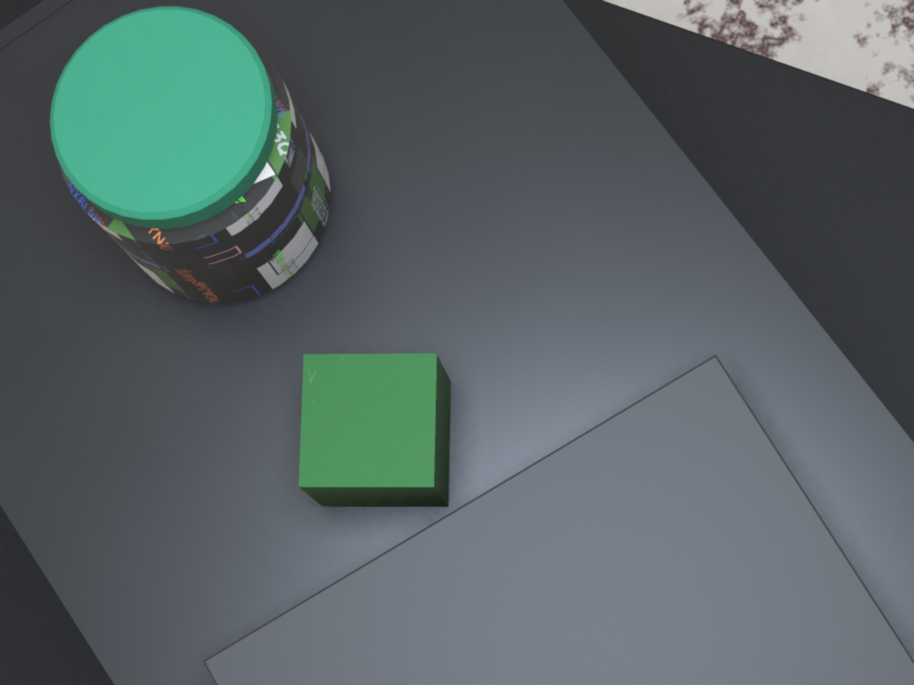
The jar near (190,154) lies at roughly 65.2 cm from the camera.
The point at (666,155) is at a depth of 75.0 cm.
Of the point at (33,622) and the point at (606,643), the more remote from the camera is the point at (33,622).
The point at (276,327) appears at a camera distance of 75.0 cm.
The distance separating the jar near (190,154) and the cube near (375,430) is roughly 12.1 cm.
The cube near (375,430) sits 68.5 cm from the camera.
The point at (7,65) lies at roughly 78.9 cm from the camera.
